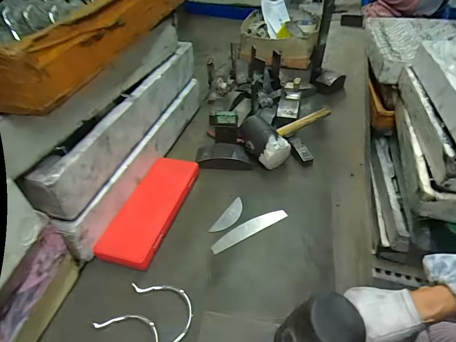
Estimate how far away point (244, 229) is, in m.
0.56
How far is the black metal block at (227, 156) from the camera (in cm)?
69.2
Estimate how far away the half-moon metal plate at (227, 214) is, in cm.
58.3
